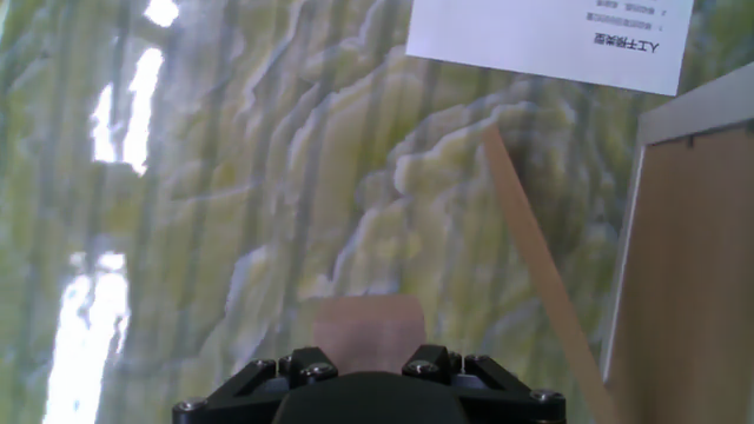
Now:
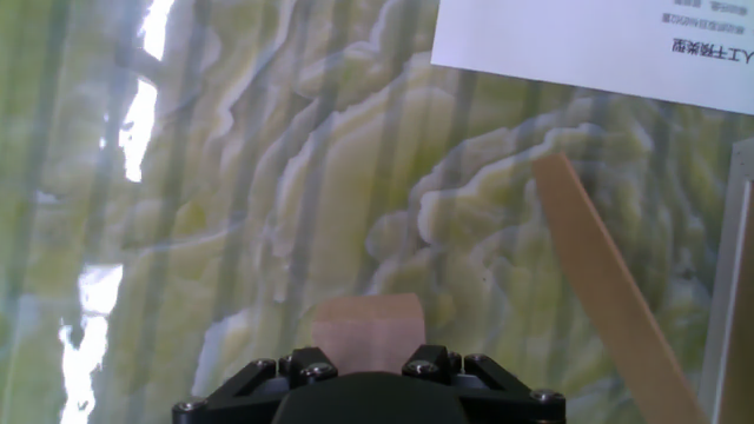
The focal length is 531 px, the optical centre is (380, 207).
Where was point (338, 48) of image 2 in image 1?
[334, 43]
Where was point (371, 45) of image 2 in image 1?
[359, 40]
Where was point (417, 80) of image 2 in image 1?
[395, 67]
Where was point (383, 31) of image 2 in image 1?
[371, 28]
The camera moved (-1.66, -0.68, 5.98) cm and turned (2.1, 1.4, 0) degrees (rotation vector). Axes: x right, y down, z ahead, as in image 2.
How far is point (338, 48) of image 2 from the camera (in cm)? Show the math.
Match in image 1: (334, 43)
Lens distortion: small
With the camera's turn undone = (334, 43) rotated by (-2.1, -1.4, 0) degrees = (321, 64)
Disparity in x = 321 - 338 = -17 px
Pixels from centre = 321 - 380 = -59 px
Depth = (focal length × move right - pixels from centre × move ahead) / disparity = (531 × (-1.66) - (-59) × 5.98) / (-17) = (-881.46 - (-352.82)) / (-17) = -528.64 / (-17) = 31.1 cm
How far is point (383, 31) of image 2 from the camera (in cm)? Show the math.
Match in image 1: (371, 28)
Lens distortion: small
With the camera's turn undone = (371, 28) rotated by (-2.1, -1.4, 0) degrees = (358, 49)
Disparity in x = 358 - 383 = -25 px
Pixels from centre = 358 - 380 = -22 px
Depth = (focal length × move right - pixels from centre × move ahead) / disparity = (531 × (-1.66) - (-22) × 5.98) / (-25) = (-881.46 - (-131.56)) / (-25) = -749.9 / (-25) = 30.0 cm
